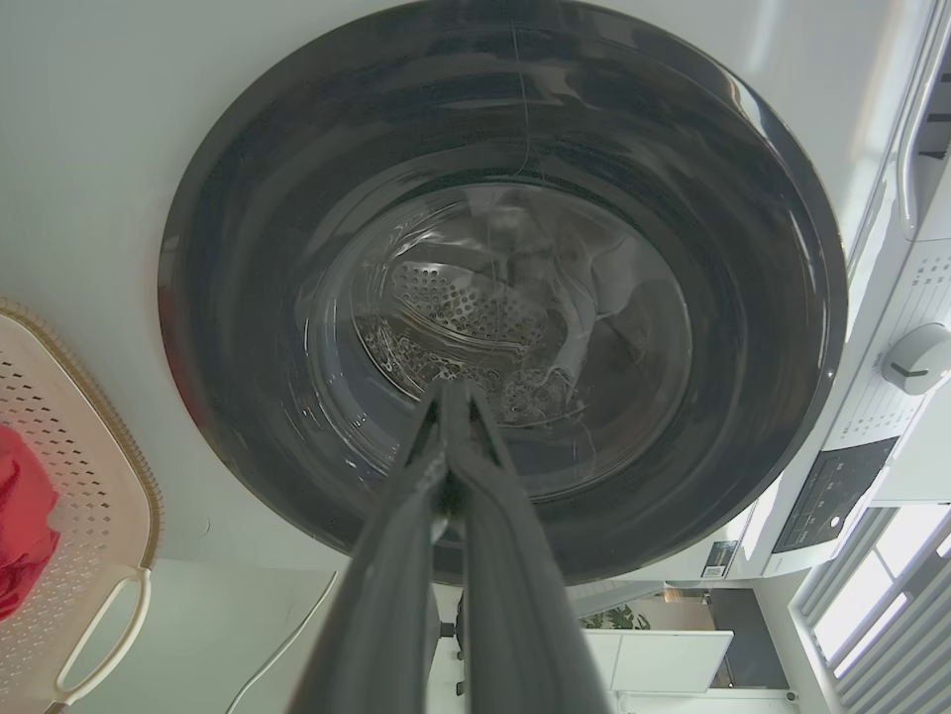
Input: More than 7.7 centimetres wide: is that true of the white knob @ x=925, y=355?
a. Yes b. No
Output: b
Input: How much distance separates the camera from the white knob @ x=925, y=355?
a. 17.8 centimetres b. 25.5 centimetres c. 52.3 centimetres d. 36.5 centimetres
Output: d
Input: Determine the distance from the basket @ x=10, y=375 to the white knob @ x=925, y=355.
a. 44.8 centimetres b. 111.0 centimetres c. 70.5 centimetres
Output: c
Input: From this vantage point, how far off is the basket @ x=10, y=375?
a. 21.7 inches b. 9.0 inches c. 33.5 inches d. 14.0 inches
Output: d
